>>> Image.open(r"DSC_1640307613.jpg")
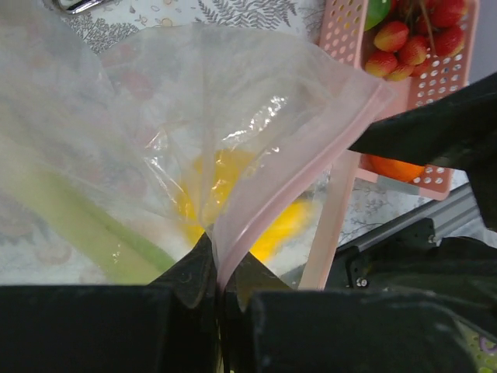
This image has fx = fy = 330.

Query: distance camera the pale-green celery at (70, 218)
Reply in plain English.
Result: That's 12.1 inches.
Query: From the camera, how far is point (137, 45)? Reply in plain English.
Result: Roughly 13.2 inches.
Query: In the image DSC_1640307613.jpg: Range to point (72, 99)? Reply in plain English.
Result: Somewhere near 11.9 inches.
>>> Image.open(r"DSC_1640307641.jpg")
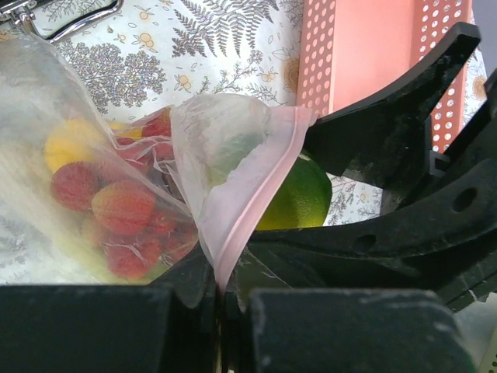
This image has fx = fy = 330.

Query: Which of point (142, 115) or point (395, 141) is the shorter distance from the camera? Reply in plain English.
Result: I'd say point (395, 141).
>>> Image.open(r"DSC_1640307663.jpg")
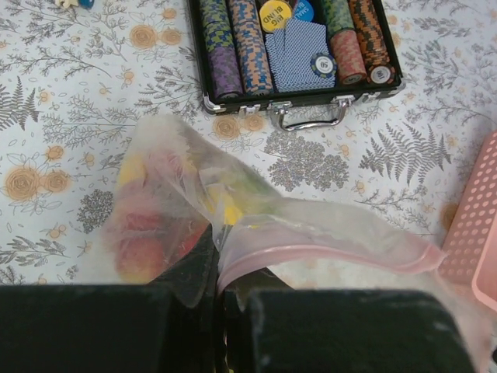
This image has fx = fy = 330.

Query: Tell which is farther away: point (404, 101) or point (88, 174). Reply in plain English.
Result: My answer is point (404, 101).
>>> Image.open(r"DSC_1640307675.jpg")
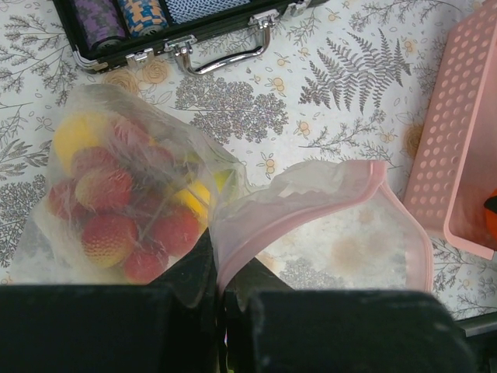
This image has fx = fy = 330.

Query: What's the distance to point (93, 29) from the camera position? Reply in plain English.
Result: Close to 12.1 inches.
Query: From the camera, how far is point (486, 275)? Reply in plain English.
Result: 17.9 inches.
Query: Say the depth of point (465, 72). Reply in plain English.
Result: The depth is 15.5 inches.
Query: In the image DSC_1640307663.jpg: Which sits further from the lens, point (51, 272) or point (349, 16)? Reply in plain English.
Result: Point (349, 16), it's more distant.
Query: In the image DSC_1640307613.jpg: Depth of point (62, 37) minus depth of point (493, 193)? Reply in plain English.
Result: Just about 4.7 inches.
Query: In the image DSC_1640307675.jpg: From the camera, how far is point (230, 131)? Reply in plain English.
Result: Roughly 15.0 inches.
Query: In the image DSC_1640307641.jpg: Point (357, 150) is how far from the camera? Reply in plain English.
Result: Around 8.3 inches.
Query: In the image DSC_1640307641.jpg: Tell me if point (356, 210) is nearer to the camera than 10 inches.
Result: no
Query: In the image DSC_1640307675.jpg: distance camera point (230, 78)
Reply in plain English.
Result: That's 15.0 inches.
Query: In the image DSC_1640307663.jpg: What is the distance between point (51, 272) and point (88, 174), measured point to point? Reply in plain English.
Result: About 5.1 inches.
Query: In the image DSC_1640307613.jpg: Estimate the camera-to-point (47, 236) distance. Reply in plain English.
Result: 11.9 inches or so.
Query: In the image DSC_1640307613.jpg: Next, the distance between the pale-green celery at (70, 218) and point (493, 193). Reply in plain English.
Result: roughly 12.8 inches
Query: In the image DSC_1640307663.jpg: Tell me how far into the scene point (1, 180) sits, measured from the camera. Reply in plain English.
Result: Maybe 15.8 inches.
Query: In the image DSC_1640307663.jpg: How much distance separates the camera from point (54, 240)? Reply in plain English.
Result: 15.8 inches from the camera.
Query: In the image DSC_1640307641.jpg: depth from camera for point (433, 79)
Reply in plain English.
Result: 6.7 inches from the camera.
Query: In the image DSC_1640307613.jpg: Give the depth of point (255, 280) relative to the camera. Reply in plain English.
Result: Close to 3.4 inches.
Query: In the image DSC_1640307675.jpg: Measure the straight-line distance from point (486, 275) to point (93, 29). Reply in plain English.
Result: I'd say 21.7 inches.
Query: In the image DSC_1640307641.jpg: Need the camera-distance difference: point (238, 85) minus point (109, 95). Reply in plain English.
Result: 2.4 inches more distance.
